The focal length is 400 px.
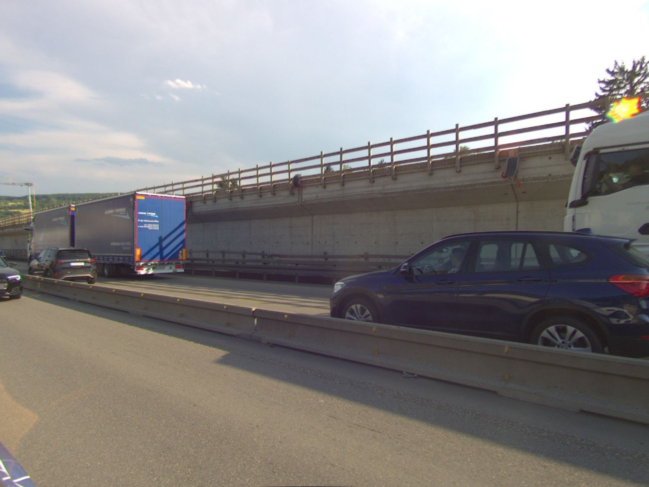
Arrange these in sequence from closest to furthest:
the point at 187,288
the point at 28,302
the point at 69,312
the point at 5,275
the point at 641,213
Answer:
the point at 641,213 < the point at 69,312 < the point at 28,302 < the point at 5,275 < the point at 187,288

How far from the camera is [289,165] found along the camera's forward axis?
808 inches

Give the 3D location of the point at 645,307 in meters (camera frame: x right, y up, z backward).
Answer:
(3.11, -0.60, -4.05)

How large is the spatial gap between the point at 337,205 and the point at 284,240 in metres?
4.69

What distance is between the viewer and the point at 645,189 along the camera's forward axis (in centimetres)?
668

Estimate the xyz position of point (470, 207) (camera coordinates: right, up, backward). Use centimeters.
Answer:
(572, 136, -1610)

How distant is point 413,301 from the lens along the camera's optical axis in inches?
217

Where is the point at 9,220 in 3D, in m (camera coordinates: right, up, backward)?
(-49.23, 3.49, -61.49)

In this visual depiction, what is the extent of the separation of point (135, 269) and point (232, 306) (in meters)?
9.67

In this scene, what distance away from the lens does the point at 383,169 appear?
17.3 metres

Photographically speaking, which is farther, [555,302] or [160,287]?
[160,287]

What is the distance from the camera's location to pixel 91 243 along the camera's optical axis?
21.1 meters

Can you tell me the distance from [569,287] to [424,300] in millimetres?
1639

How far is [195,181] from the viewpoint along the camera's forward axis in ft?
85.9

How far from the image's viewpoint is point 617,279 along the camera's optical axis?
417 centimetres

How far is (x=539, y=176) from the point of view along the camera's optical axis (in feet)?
44.7

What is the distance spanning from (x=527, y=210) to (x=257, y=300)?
10148mm

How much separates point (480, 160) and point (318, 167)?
7556 mm

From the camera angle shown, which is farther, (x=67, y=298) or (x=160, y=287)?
(x=160, y=287)

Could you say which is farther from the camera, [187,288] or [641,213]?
[187,288]

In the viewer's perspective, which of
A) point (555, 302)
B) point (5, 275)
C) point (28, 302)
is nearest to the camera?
point (555, 302)

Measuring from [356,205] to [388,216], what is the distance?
1.56 metres

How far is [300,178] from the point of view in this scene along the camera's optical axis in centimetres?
2006
